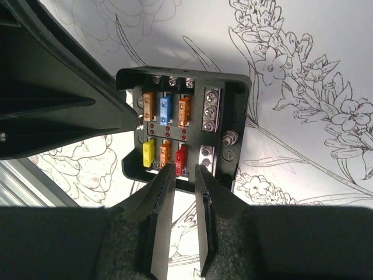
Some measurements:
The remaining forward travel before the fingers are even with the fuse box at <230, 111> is 1.2 inches.
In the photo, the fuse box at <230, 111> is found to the right of the gripper.
